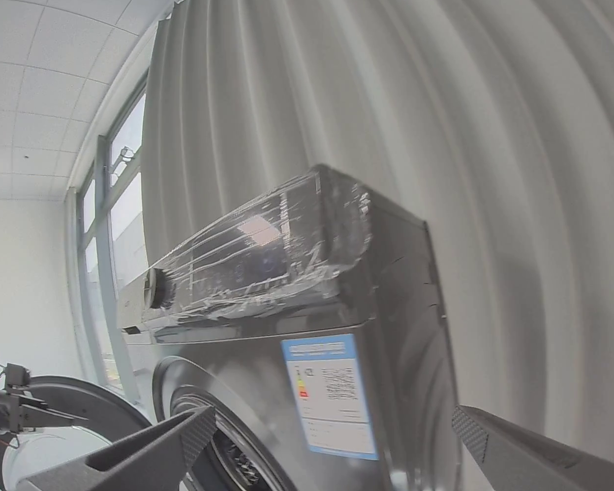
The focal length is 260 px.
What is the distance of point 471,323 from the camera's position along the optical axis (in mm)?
483

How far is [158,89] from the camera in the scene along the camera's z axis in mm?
1259

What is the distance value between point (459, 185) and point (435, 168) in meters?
0.068

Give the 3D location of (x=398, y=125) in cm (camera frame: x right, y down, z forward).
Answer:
(20.6, -28.4, 54.9)

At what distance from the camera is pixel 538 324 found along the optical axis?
1.258 feet

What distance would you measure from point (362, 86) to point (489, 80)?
1.121 feet

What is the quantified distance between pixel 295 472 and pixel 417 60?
2.830ft

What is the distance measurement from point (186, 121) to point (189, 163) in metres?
0.217

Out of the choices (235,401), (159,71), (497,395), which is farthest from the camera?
(159,71)

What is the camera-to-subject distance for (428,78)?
55.5cm

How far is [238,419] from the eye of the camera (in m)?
0.259

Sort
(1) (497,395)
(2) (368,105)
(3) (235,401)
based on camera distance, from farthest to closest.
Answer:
(2) (368,105), (1) (497,395), (3) (235,401)

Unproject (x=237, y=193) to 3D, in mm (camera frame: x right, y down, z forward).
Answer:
(-240, -183, 883)

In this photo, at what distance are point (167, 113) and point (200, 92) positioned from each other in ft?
0.848

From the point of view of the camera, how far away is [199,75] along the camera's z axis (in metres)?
1.048

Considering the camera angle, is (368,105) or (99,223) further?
(99,223)

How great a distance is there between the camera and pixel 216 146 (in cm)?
91.2

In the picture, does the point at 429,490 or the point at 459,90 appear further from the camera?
the point at 459,90

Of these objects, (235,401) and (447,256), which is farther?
(447,256)

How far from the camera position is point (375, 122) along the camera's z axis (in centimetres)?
64.9

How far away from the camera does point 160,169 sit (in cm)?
111.5

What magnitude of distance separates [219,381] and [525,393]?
2.112ft

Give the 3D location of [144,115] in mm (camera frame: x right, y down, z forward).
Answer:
(-959, -782, 1313)
